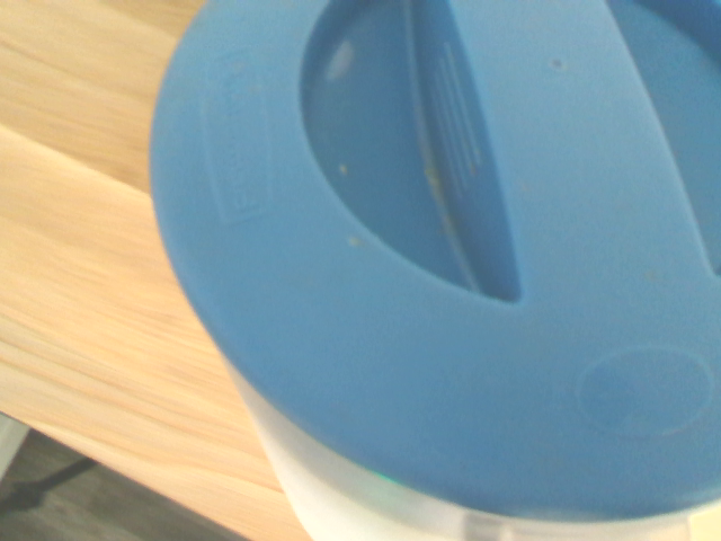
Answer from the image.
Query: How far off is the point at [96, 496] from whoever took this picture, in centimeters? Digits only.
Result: 96.0
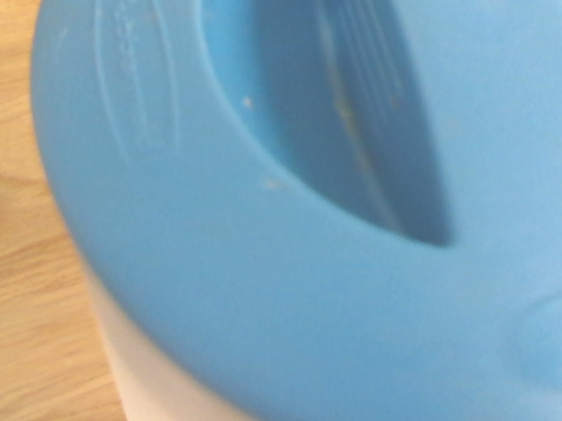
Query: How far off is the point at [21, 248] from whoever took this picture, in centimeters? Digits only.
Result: 35.7
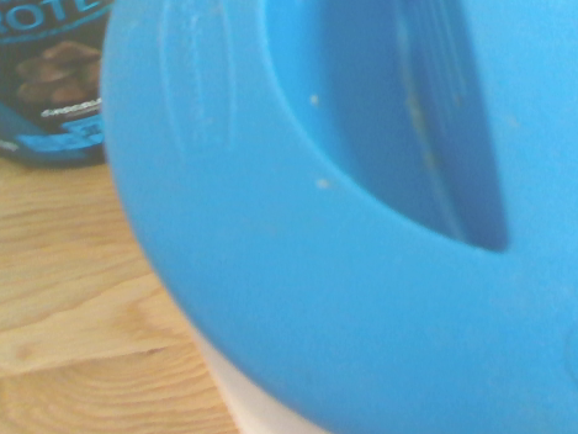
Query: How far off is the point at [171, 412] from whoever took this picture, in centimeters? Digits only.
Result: 32.2
